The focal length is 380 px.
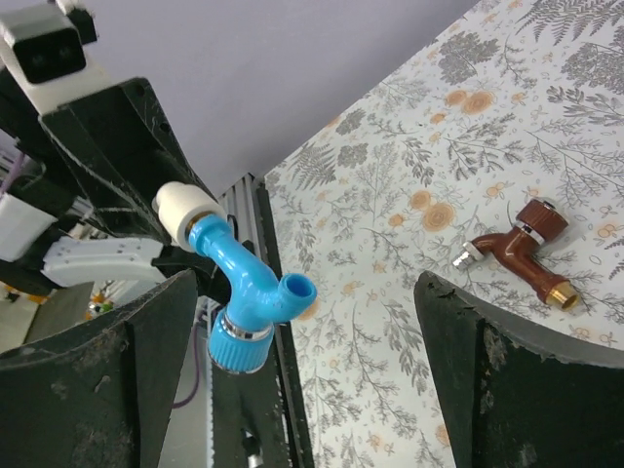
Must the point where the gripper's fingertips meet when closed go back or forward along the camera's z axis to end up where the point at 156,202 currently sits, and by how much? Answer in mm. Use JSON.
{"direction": "forward", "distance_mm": 120}

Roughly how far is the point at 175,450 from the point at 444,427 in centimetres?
37.4

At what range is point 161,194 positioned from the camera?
0.266 m

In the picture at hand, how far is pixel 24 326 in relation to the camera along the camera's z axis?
3.848 meters

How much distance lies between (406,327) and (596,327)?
16.4cm

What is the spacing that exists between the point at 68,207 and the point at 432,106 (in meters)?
0.494

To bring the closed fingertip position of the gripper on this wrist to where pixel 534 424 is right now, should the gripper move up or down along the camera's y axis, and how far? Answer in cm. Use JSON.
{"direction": "down", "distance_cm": 1.9}

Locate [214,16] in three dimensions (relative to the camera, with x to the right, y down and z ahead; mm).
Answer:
(-159, -364, 629)

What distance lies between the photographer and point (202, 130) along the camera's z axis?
2.471 ft

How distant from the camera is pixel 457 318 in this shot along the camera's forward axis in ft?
0.354

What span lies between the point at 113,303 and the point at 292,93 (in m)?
0.638

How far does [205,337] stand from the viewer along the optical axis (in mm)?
610

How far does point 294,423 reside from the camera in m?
0.426

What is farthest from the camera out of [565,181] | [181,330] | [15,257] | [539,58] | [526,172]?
[15,257]

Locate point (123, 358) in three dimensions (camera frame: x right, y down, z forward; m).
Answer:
(-0.045, 0.029, 0.091)

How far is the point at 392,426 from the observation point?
35.5 cm

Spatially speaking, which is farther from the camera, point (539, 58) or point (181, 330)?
point (539, 58)

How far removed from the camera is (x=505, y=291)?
356 mm

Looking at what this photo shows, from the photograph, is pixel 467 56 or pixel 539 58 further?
pixel 467 56

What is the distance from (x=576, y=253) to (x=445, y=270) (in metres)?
0.119

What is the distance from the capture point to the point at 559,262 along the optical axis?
0.339 m

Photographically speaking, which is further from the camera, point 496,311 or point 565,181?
point 565,181

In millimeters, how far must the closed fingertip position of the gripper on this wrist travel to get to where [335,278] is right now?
357

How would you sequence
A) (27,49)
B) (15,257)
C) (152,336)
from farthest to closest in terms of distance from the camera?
1. (15,257)
2. (27,49)
3. (152,336)

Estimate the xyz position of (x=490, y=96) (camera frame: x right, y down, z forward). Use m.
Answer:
(0.238, -0.184, 0.500)

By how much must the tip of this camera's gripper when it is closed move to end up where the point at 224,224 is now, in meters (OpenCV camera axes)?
(-0.054, -0.024, 0.099)

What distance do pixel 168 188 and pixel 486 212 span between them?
0.325 meters
